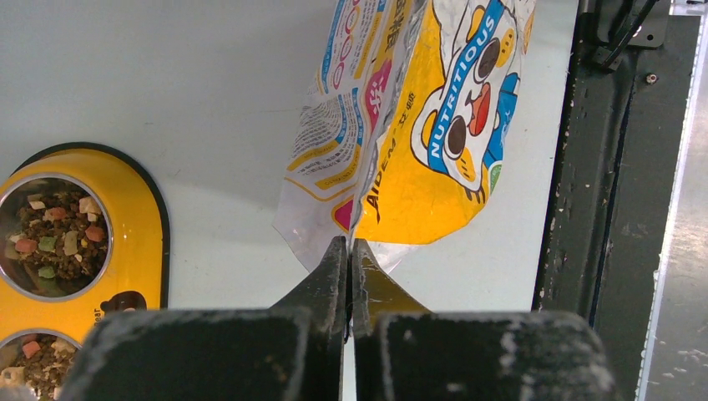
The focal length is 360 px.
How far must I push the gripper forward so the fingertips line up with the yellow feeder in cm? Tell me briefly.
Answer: Estimated 7.1 cm.
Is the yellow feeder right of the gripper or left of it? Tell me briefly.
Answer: Left, as far as I can tell.
